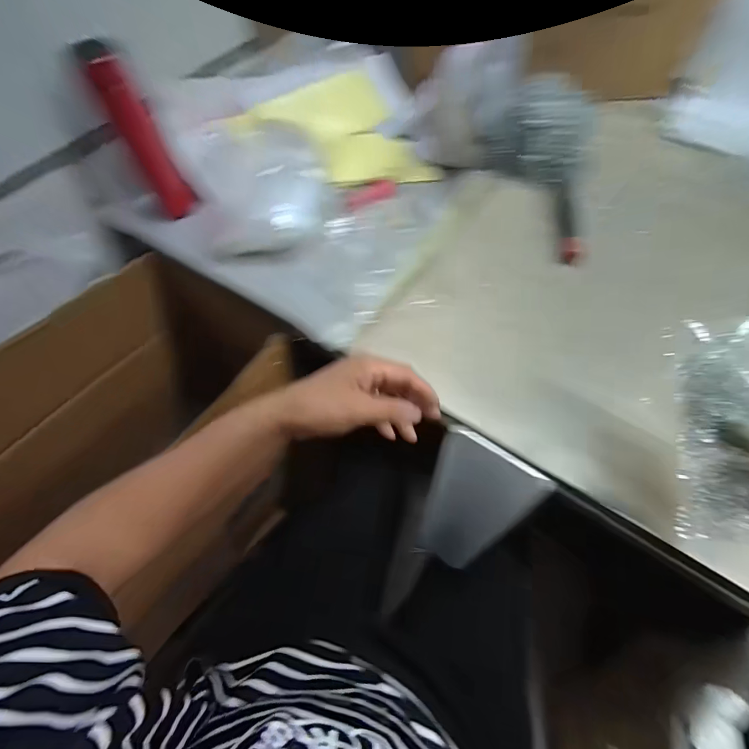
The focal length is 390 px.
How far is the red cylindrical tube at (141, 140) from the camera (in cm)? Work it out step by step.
Edge pixels: (86, 38), (186, 216)
Real size ≈ 29.8 cm
Size in pixels = √((186 - 86)² + (216 - 38)²) = 204 px
Distance = focal length · real size / size in pixels = 390 · 29.8 / 204 = 57.0 cm
